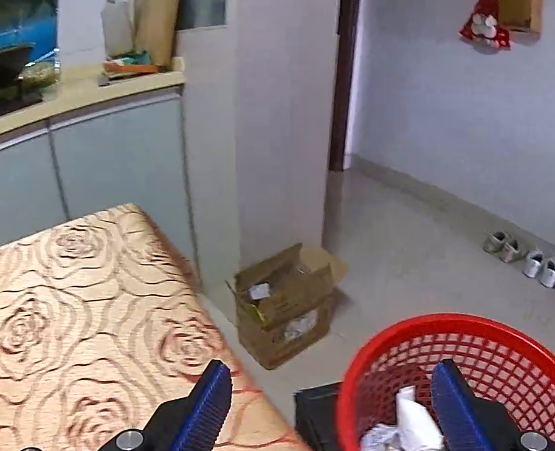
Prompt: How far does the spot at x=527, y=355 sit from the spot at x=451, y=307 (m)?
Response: ~1.107 m

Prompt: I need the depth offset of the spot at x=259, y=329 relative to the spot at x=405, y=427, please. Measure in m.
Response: ~0.687 m

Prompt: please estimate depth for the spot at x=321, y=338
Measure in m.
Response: ~1.142 m

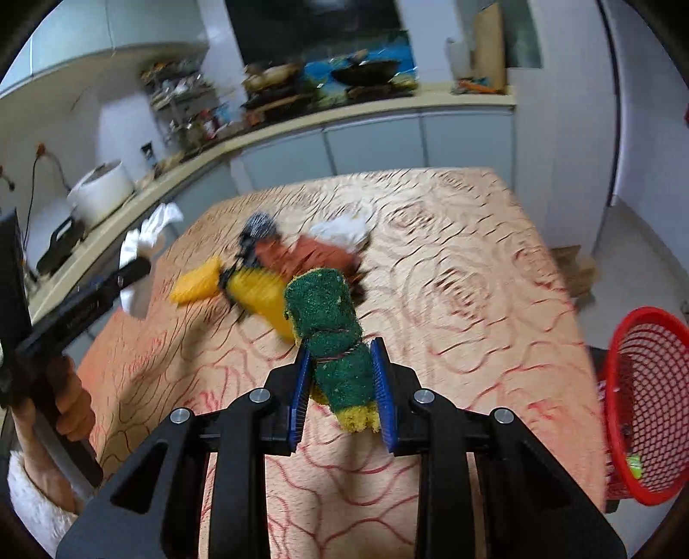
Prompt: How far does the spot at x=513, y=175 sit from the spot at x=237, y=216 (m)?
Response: ~1.028 m

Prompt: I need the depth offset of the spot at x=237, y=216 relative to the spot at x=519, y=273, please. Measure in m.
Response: ~0.266 m

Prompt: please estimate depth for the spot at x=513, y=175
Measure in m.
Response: ~0.855 m

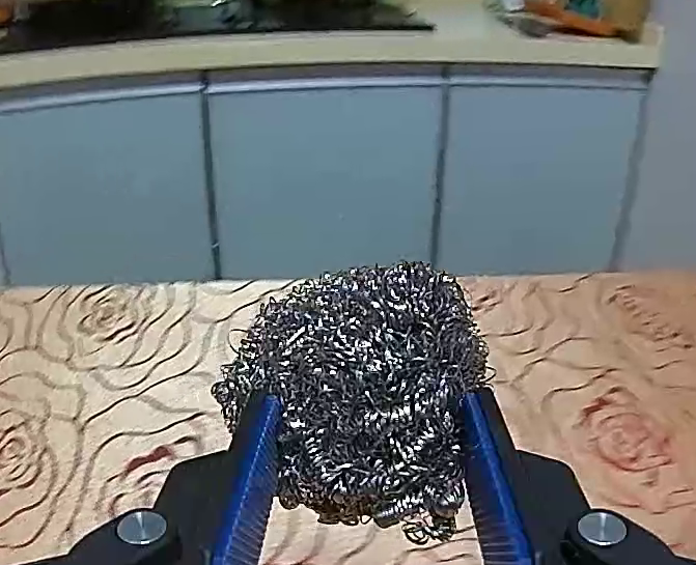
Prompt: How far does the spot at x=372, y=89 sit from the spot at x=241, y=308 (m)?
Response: ~0.566 m

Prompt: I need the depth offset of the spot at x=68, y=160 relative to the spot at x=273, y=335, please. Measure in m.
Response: ~0.750 m

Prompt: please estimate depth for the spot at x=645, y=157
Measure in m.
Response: ~1.031 m

